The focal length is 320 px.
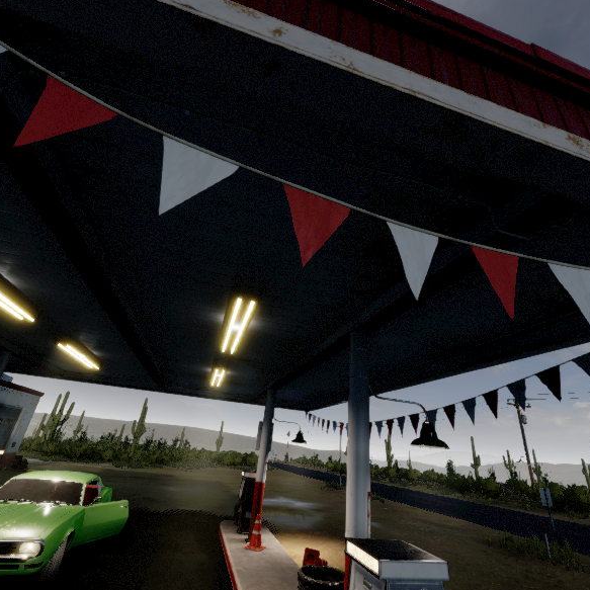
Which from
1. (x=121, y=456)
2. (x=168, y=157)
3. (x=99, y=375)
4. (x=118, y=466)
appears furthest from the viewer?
(x=121, y=456)

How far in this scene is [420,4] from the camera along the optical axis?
5.70ft

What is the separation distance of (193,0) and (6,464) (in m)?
26.0

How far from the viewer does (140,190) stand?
2749 millimetres

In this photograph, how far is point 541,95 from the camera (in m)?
1.95

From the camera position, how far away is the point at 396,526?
12855mm

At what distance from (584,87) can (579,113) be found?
0.54ft

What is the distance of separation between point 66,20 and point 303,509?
58.9 feet

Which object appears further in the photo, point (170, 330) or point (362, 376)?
point (170, 330)

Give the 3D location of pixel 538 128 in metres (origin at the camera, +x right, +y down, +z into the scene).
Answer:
(1.32, -0.90, 1.73)

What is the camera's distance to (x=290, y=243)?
3240mm

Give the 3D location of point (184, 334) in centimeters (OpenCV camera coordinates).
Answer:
(-219, 78, 645)

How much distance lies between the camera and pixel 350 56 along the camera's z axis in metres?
1.50

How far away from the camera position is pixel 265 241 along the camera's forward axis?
3.25m

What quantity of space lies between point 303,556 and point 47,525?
601 cm

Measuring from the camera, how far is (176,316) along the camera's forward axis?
5.53 meters

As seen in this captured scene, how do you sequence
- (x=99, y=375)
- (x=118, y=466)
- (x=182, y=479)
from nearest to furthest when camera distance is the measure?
(x=99, y=375) < (x=182, y=479) < (x=118, y=466)

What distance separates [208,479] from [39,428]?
175ft

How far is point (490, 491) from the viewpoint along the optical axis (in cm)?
2868

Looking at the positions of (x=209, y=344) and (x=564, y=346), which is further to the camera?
(x=209, y=344)

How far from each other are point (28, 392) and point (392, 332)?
22.8 metres

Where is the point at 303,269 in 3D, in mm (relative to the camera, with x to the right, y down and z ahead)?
(92, -292, 3690)

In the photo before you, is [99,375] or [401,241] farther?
[99,375]
